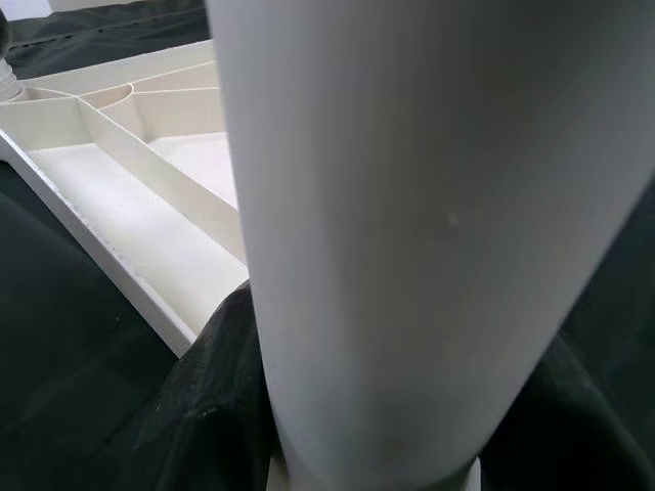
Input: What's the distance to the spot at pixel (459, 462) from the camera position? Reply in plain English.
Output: The distance from the camera to the spot at pixel (459, 462) is 0.061 metres.
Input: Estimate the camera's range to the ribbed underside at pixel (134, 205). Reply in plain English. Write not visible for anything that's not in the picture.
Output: The distance between the lens and the ribbed underside at pixel (134, 205) is 0.231 metres.
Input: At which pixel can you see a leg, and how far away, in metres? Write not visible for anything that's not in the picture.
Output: (409, 224), 0.049 metres
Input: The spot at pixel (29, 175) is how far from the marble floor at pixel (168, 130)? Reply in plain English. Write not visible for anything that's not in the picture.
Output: not visible
